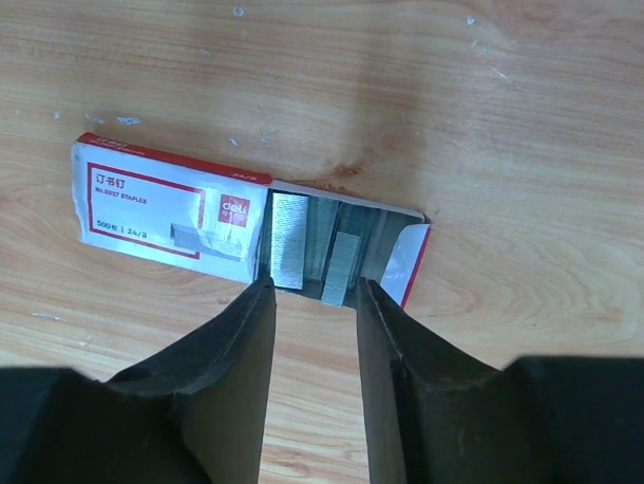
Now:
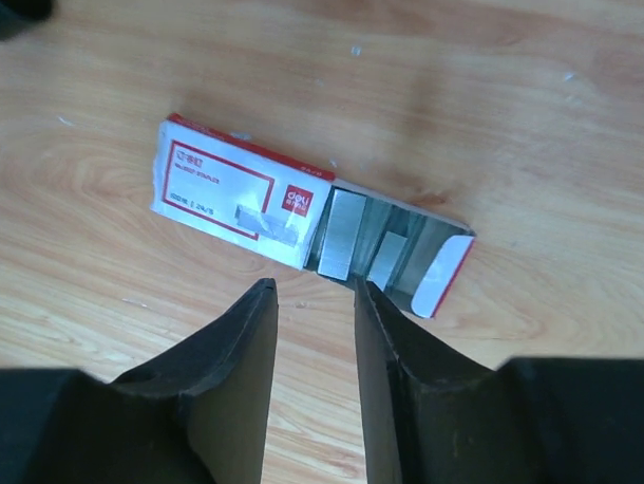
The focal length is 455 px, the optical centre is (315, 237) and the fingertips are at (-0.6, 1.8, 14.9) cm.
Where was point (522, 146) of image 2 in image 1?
[430, 103]
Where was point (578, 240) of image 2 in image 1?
[501, 201]
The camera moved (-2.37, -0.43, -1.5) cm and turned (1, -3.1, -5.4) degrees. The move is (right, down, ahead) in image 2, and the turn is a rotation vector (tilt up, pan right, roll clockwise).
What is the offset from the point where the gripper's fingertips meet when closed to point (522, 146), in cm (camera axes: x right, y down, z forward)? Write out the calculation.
In image 1: (430, 103)
Lens distortion: small
Corrected for the turn = (430, 103) rotated by (-1, 3.1, 5.4) degrees = (468, 122)
Disparity in x = 468 - 522 = -54 px
Pixels from centre = 468 - 315 = 153 px
Depth = (focal length * move right - pixels from centre * move ahead) / disparity = (455 * (-2.37) - 153 * (-1.5)) / (-54) = (-1078.35 - (-229.5)) / (-54) = -848.85 / (-54) = 15.7 cm
Right of the camera = (x - centre x) * depth / focal length = (522 - 315) * 15.7 / 455 = 7.1 cm
Down from the camera = (y - centre y) * depth / focal length = (146 - 237) * 15.7 / 455 = -3.1 cm
From the fingertips = (right, down, depth) - fingertips = (7.1, -3.1, 15.7) - (-0.6, 1.8, 14.9) = (7.7, -4.9, 0.8) cm
Would the fingertips close on that exact spot? no
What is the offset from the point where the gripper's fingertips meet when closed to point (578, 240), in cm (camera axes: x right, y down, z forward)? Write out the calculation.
In image 1: (501, 201)
Lens distortion: small
Corrected for the turn = (501, 201) rotated by (-1, 3.1, 5.4) degrees = (532, 227)
Disparity in x = 532 - 578 = -46 px
Pixels from centre = 532 - 315 = 217 px
Depth = (focal length * move right - pixels from centre * move ahead) / disparity = (455 * (-2.37) - 217 * (-1.5)) / (-46) = (-1078.35 - (-325.5)) / (-46) = -752.85 / (-46) = 16.4 cm
Right of the camera = (x - centre x) * depth / focal length = (578 - 315) * 16.4 / 455 = 9.5 cm
Down from the camera = (y - centre y) * depth / focal length = (240 - 237) * 16.4 / 455 = 0.1 cm
From the fingertips = (right, down, depth) - fingertips = (9.5, 0.1, 16.4) - (-0.6, 1.8, 14.9) = (10.1, -1.7, 1.5) cm
Would the fingertips close on that exact spot? no
